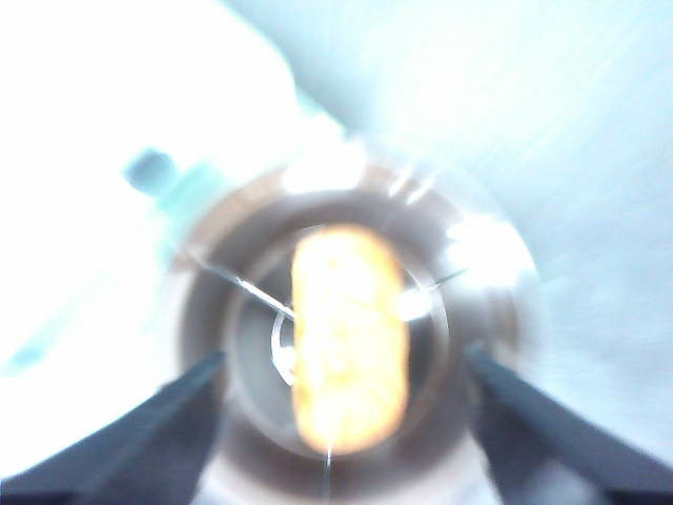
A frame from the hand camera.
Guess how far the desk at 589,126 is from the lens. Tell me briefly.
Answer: Estimated at 33.7 cm.
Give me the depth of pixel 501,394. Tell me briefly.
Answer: Depth: 9.5 cm.
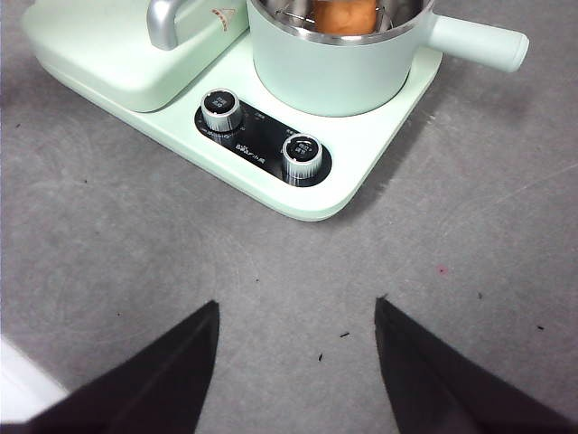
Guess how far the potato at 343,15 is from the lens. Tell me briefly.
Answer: Estimated at 32.6 cm.
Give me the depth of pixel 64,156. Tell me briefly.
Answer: Depth: 41.0 cm.
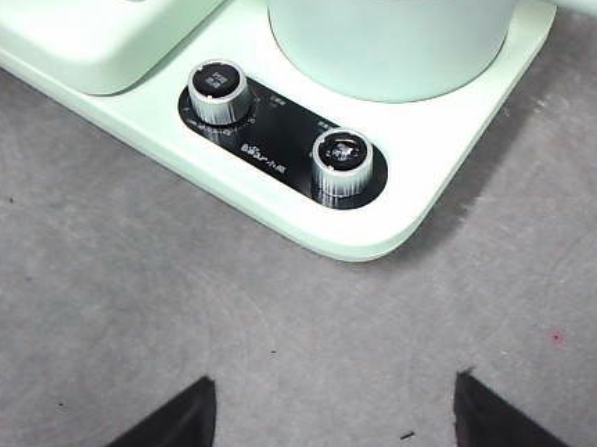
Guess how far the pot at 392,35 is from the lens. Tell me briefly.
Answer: Estimated at 32.8 cm.
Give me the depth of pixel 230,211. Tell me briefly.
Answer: Depth: 40.2 cm.
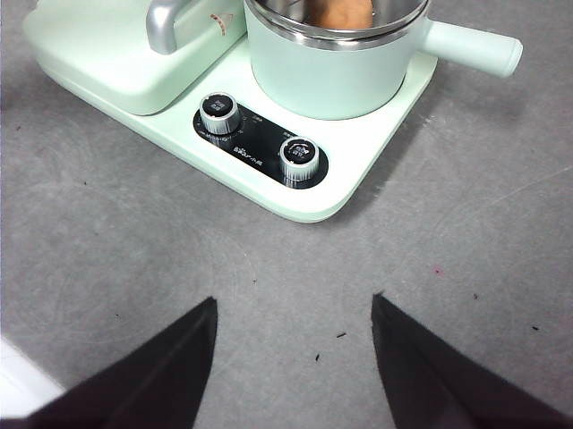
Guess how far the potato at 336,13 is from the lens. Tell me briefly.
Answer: Estimated at 32.9 cm.
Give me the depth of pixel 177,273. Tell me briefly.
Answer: Depth: 35.8 cm.
